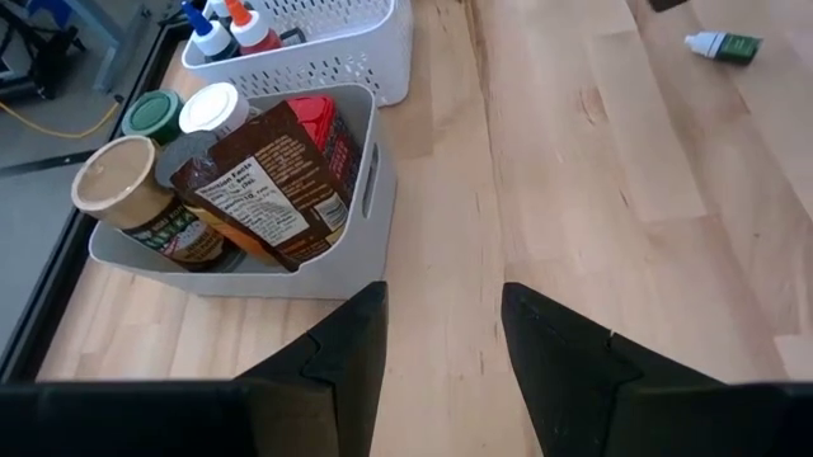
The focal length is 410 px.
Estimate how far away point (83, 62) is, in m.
2.427
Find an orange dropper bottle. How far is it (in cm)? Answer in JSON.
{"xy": [258, 38], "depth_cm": 33.7}
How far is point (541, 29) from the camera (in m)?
0.385
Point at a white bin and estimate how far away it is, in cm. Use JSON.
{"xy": [328, 278], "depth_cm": 25.6}
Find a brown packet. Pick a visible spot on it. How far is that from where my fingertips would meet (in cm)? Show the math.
Where the fingertips would meet: pixel (448, 304), depth ≈ 11.0 cm
Brown packet: pixel (261, 182), depth ≈ 24.8 cm
Ahead = object depth - fingertip depth = 24.8 - 11.0 = 13.8 cm
Right of the fingertips ≈ -10.0 cm
Down from the fingertips ≈ -4.9 cm
Distance = sqrt(ahead^2 + right^2 + down^2) = sqrt(13.8^2 + (-10.0)^2 + (-4.9)^2) = 17.7 cm
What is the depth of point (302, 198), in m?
0.263
